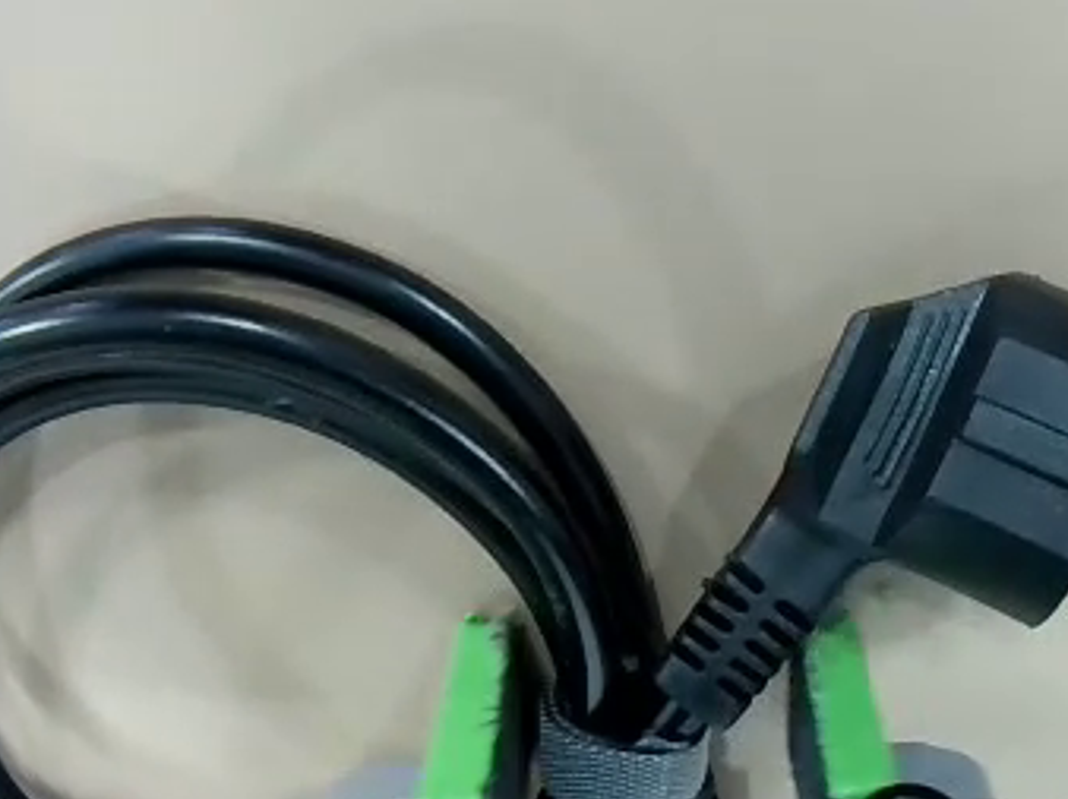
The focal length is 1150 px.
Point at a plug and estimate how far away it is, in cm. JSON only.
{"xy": [977, 415], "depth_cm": 11.6}
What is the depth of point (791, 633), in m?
0.132
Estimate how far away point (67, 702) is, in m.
0.155
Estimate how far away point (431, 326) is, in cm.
13.6
